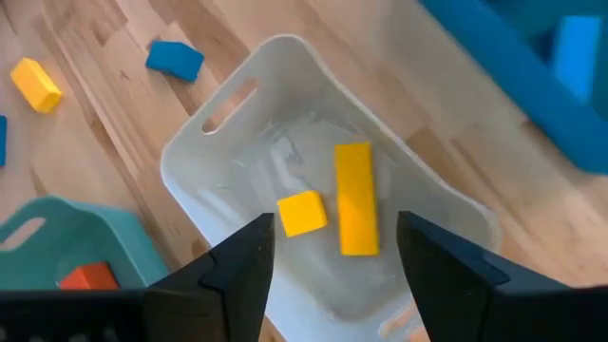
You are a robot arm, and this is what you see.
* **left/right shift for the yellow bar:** 26 millimetres right
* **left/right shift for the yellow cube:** 15 millimetres left
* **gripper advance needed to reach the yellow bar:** 130 millimetres
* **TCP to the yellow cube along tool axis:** 128 millimetres
